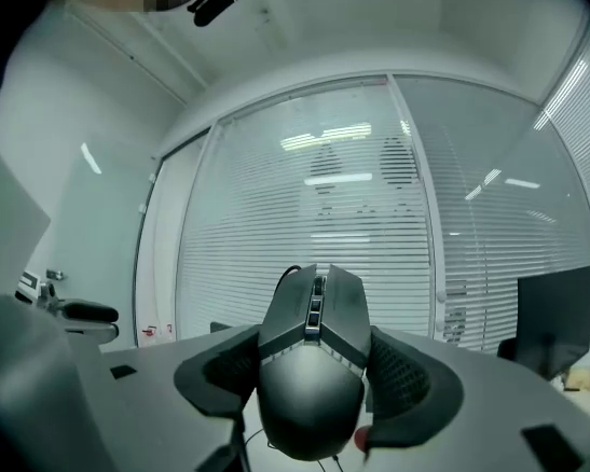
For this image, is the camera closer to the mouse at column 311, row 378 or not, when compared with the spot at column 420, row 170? Yes
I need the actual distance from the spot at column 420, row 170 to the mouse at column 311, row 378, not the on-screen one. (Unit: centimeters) 74.8 cm
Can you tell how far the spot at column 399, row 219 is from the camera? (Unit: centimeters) 52.4 cm
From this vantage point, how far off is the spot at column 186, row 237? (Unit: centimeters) 94.6 cm
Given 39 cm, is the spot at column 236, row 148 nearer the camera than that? No
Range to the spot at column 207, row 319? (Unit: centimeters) 73.6 cm
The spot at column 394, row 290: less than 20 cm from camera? No
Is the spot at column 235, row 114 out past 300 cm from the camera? No
